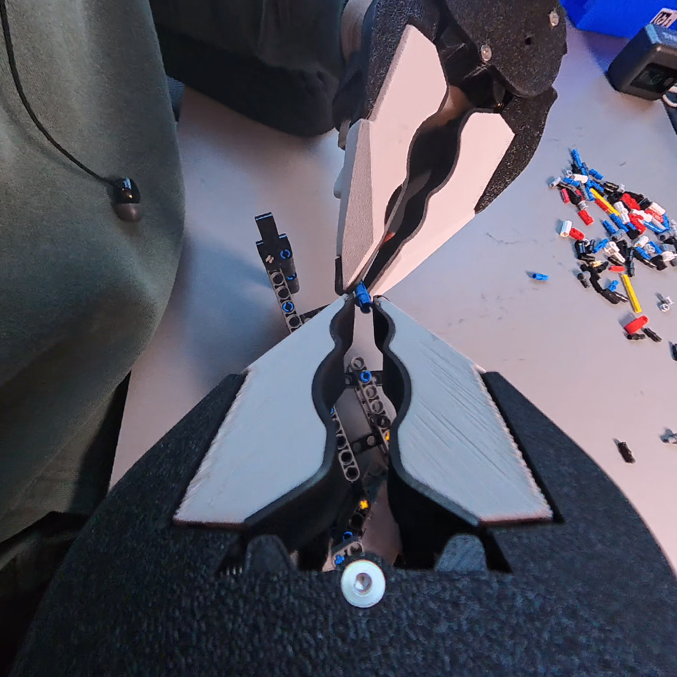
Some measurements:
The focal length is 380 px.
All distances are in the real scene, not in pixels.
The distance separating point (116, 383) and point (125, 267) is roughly 62 millimeters.
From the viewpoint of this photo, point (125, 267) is 207 millimeters away.
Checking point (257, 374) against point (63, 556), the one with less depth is point (257, 374).
